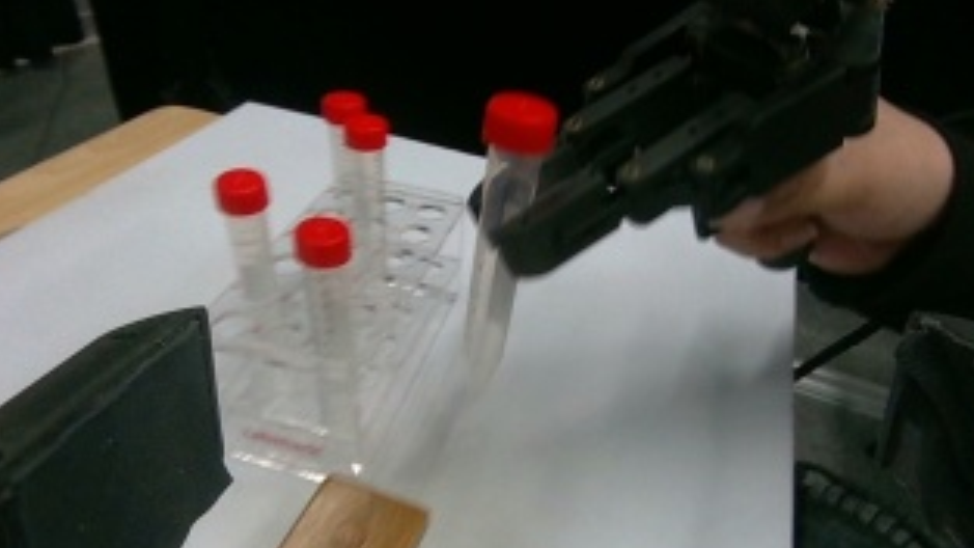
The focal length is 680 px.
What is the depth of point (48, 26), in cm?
220.2
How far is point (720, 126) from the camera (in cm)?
20.3
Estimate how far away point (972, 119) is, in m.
0.28
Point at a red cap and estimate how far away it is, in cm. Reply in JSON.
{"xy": [521, 129], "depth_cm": 19.6}
